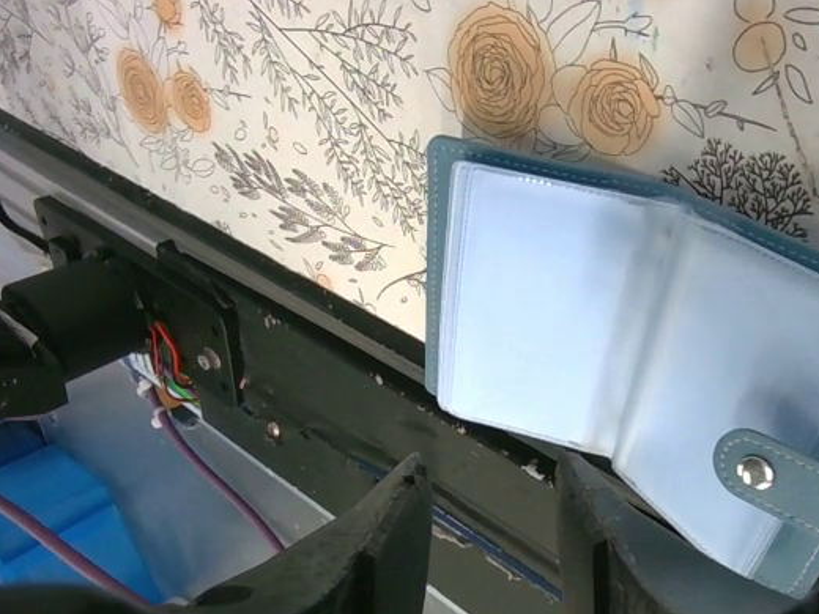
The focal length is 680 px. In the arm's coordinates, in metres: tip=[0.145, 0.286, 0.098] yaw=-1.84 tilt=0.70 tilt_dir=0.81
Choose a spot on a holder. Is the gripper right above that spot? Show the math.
Holder: pixel (657, 353)
Spot straight below the gripper: (660, 323)
Offset right in the image ≈ 0.001 m
Offset up in the image ≈ -0.010 m
Image right, in the arm's axes = (cos(yaw), sin(yaw)) = (cos(-1.84), sin(-1.84)) = (-0.266, -0.964)
Image up, in the arm's axes = (-sin(yaw), cos(yaw)) = (0.964, -0.266)
Move = offset right × image right + offset up × image up = 0.001 × (-0.266, -0.964) + (-0.010) × (0.964, -0.266) = (-0.010, 0.002) m
Target = tip + move = (0.145, 0.286) + (-0.010, 0.002) = (0.135, 0.288) m
Length of the move = √((-0.010)² + 0.002²) = 0.010 m
Lined up (within 0.02 m)? 0.010 < 0.02, so yes
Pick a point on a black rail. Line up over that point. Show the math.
Black rail: pixel (295, 337)
Spot straight below the gripper: (660, 323)
Offset right in the image ≈ -0.195 m
Offset up in the image ≈ -0.068 m
Image right, in the arm's axes = (cos(yaw), sin(yaw)) = (cos(-1.84), sin(-1.84)) = (-0.266, -0.964)
Image up, in the arm's axes = (-sin(yaw), cos(yaw)) = (0.964, -0.266)
Move = offset right × image right + offset up × image up = -0.195 × (-0.266, -0.964) + (-0.068) × (0.964, -0.266) = (-0.014, 0.206) m
Target = tip + move = (0.145, 0.286) + (-0.014, 0.206) = (0.131, 0.492) m
Length of the move = √((-0.014)² + 0.206²) = 0.206 m
Already lined up (within 0.02 m)? 0.206 ≥ 0.02, so no
